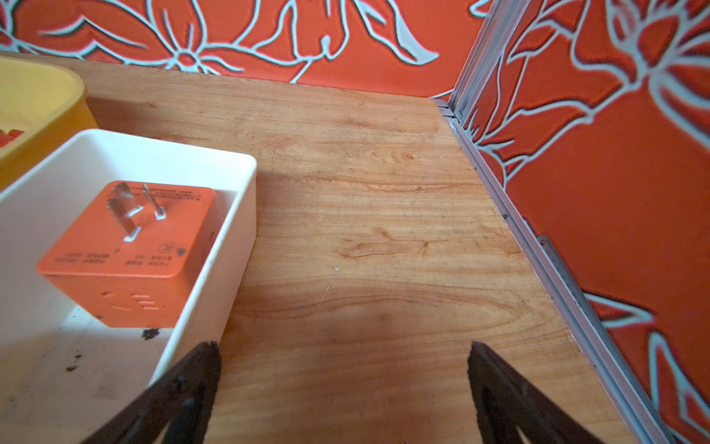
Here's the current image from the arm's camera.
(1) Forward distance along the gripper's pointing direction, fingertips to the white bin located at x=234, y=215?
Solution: approximately 5.8 centimetres
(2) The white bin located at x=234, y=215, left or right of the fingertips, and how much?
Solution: left by 6.3 centimetres
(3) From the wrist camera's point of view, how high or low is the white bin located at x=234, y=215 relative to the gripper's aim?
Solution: up by 2.8 centimetres
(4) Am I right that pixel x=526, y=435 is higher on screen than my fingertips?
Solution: no
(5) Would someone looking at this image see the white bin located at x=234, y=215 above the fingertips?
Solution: yes
